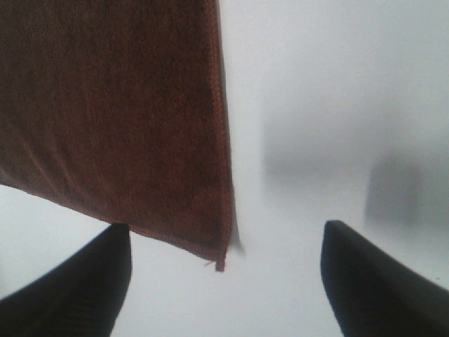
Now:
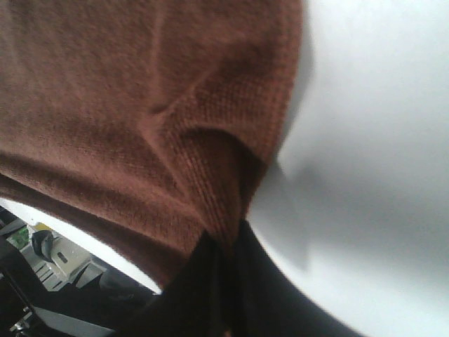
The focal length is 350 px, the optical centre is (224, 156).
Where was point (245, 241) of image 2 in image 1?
on the gripper
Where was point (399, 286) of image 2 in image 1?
out of view
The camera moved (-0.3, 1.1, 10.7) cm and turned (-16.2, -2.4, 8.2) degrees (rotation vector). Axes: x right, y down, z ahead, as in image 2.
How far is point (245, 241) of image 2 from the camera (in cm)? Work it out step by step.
Same point in image 1: it moves with the camera, so can't triangulate
Depth ≈ 10.1 cm
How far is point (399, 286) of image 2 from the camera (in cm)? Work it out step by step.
Same point in image 1: out of view, so can't triangulate
Depth ≈ 12.2 cm
